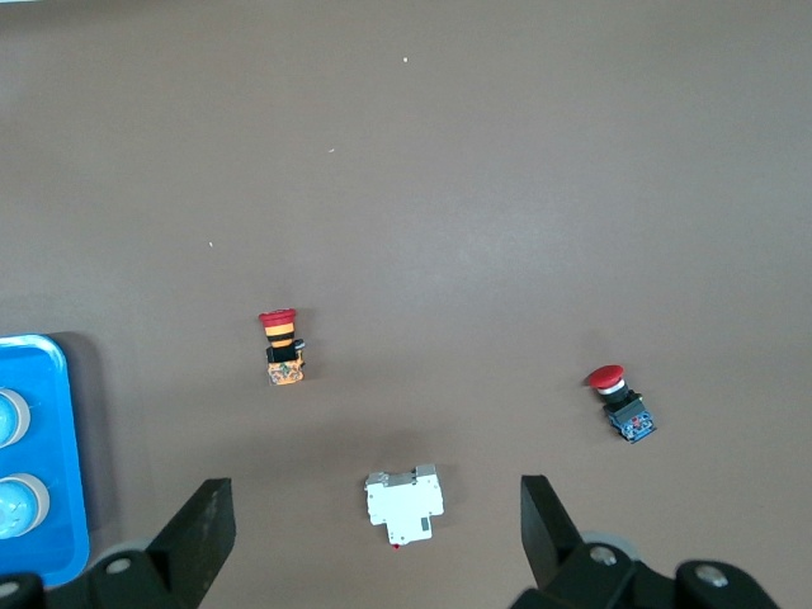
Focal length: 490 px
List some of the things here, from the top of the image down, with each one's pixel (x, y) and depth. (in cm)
1. red and orange toy figure: [286, 360], 51.1 cm
2. blue plastic tray: [34, 367], 53.1 cm
3. white plastic part: [22, 409], 52.6 cm
4. blue toy with red cap: [626, 410], 51.2 cm
5. white plastic part: [37, 487], 52.4 cm
6. white plastic part: [406, 504], 50.6 cm

